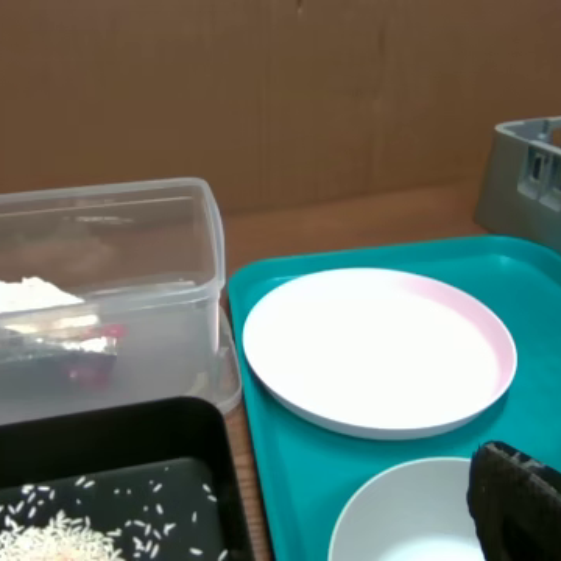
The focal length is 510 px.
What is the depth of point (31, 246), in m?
0.440
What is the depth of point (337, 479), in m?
0.285
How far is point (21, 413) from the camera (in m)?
0.309
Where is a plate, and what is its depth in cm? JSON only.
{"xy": [379, 351], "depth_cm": 37.1}
